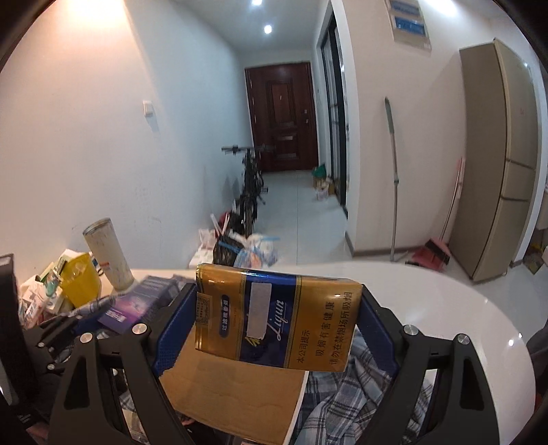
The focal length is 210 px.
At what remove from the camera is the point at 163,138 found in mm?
1189

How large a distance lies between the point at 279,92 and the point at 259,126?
0.780 m

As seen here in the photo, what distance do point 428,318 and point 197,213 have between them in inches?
68.15

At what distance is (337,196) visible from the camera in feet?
8.703

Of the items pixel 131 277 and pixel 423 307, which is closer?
pixel 423 307

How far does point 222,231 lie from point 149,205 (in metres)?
0.590

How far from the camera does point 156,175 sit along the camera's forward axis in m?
1.151

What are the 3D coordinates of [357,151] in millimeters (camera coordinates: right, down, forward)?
(565, -515, 1261)

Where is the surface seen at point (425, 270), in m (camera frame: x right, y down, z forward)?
(0.338, 0.093, 0.371)

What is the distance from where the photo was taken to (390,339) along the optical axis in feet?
0.214

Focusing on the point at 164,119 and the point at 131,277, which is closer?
the point at 131,277

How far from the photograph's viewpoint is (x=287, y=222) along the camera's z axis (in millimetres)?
2293

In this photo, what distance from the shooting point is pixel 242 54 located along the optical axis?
111.95 inches

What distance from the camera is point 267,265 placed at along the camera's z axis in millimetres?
1545

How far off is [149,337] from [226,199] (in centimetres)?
246.6

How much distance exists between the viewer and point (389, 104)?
1.020 m

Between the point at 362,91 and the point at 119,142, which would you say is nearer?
the point at 119,142

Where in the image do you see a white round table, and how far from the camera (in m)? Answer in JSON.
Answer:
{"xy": [445, 308], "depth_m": 0.273}

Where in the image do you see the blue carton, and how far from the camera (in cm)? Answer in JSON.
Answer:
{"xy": [136, 304], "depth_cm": 16.7}
